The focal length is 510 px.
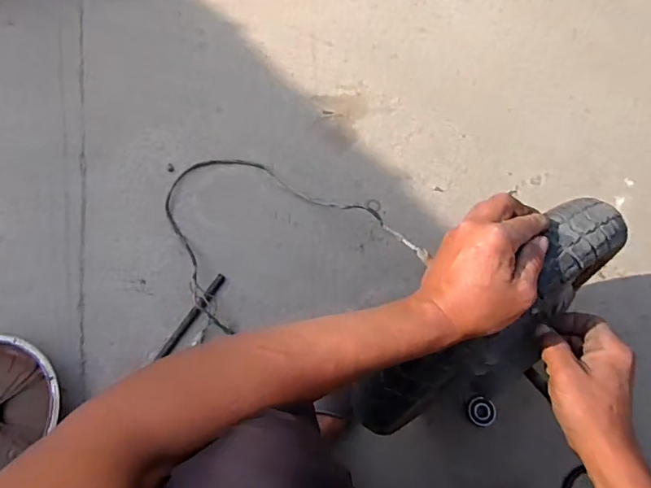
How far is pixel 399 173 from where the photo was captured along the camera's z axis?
85.6 cm

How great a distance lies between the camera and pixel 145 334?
2.478 feet

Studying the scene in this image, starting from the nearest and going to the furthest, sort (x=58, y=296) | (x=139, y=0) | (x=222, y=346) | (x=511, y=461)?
(x=222, y=346) → (x=511, y=461) → (x=58, y=296) → (x=139, y=0)

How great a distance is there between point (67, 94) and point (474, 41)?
28.76 inches

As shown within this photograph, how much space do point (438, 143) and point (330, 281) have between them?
12.16 inches

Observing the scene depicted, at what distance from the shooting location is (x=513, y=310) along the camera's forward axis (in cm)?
39.4

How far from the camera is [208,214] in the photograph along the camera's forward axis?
0.820 meters

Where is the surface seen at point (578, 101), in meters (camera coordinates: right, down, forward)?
(0.434, -0.245, 0.881)

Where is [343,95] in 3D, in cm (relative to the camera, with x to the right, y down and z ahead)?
(3.2, -26.3, 91.2)

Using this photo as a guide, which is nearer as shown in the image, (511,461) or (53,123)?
(511,461)

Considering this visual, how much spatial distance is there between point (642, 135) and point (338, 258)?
21.39 inches

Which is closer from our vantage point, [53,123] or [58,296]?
[58,296]

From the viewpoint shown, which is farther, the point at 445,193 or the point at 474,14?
the point at 474,14

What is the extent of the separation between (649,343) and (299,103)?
659 mm

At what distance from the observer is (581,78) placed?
35.26 inches

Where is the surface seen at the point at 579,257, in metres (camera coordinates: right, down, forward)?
(0.220, 0.012, 0.445)

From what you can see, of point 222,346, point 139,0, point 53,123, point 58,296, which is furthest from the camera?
point 139,0

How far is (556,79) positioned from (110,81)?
784mm

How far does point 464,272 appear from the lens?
1.322 feet

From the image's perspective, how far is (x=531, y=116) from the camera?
0.881 metres

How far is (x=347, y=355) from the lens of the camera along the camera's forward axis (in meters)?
0.365

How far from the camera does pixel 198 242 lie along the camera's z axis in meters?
0.798

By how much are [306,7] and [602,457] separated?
87.2 cm
